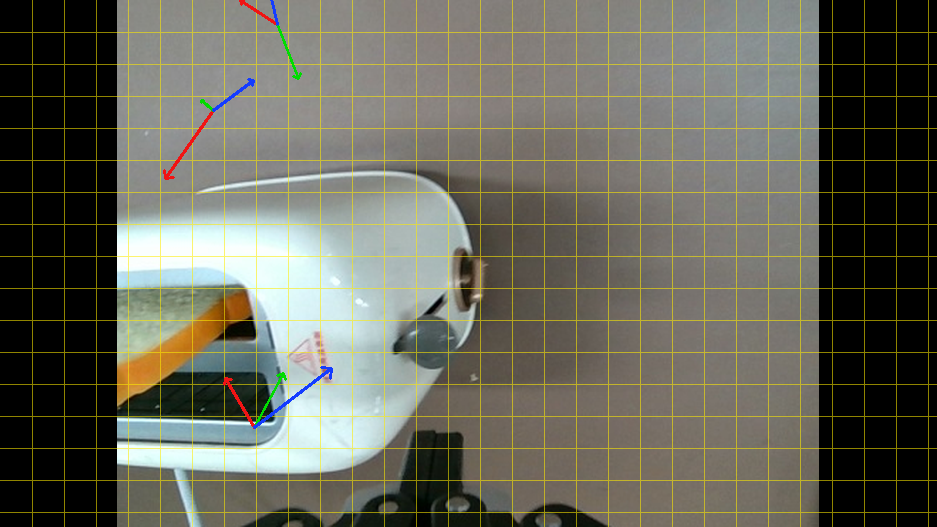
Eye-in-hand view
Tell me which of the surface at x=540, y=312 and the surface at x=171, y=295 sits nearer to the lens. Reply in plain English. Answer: Of the surface at x=171, y=295 and the surface at x=540, y=312, the one nearer the lens is the surface at x=171, y=295.
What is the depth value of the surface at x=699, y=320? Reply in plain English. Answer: Relative to the camera, the surface at x=699, y=320 sits at a depth of 353 mm.
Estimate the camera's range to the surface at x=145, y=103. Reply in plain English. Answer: In camera coordinates, the surface at x=145, y=103 has a depth of 415 mm.
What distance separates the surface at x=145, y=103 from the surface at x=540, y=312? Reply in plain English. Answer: In the real scene, the surface at x=145, y=103 and the surface at x=540, y=312 are separated by 336 mm, point to point.
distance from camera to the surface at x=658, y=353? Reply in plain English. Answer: The distance between the lens and the surface at x=658, y=353 is 365 mm.
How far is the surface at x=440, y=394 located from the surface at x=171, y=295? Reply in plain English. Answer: The surface at x=440, y=394 and the surface at x=171, y=295 sit about 207 mm from each other.
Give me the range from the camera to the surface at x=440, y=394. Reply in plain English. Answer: The distance from the camera to the surface at x=440, y=394 is 415 mm.
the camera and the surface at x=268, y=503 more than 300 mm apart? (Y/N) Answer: Y
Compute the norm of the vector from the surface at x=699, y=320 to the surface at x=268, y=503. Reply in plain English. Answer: The surface at x=699, y=320 and the surface at x=268, y=503 sit about 396 mm from each other.
